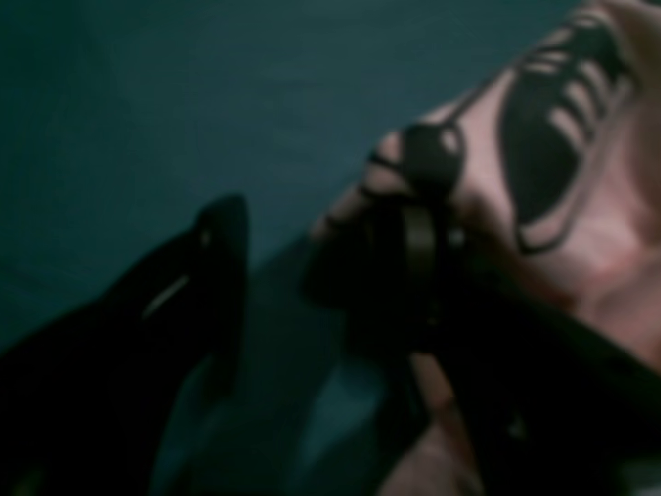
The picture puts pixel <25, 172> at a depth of five inches.
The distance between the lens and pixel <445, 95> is five inches.
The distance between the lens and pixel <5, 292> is five inches.
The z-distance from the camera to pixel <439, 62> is five inches.
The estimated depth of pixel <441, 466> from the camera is five inches.
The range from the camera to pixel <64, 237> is five inches.
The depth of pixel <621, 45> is five inches.
